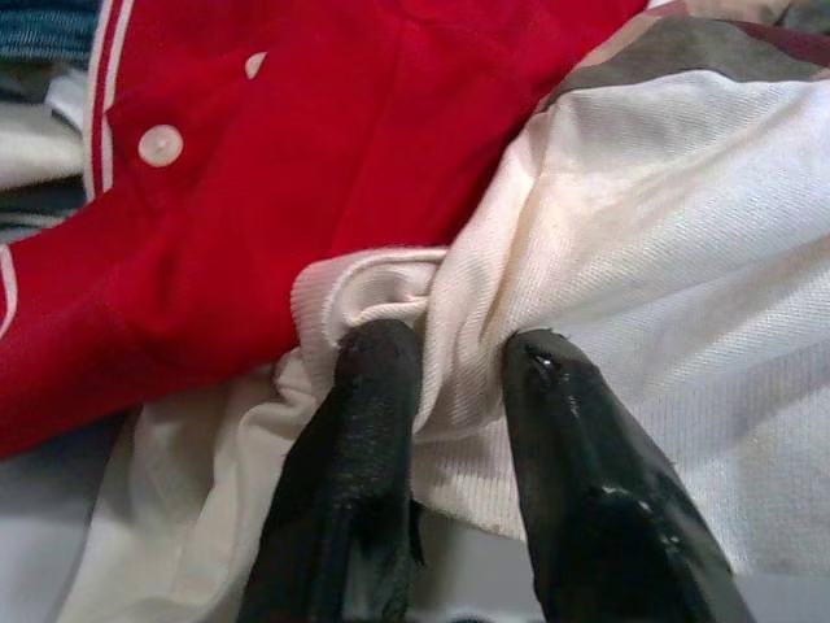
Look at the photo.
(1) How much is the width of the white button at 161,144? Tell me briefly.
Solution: For the white button at 161,144, the width is 1.2 centimetres.
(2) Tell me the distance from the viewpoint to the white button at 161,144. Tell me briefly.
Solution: The distance between the lens and the white button at 161,144 is 13.3 centimetres.
